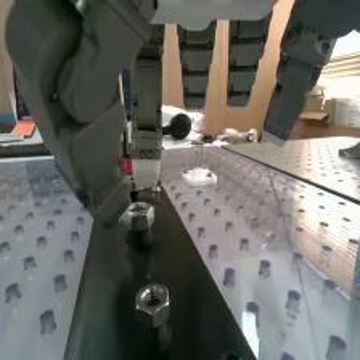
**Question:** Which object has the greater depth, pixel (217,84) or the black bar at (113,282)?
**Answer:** Pixel (217,84)

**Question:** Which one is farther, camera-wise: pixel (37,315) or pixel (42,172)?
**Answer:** Pixel (42,172)

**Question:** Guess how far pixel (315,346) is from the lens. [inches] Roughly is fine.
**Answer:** 4 inches

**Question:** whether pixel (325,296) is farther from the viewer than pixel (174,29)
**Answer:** No

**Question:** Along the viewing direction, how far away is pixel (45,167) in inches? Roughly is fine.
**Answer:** 15 inches

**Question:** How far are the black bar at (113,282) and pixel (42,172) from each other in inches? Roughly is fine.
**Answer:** 12 inches

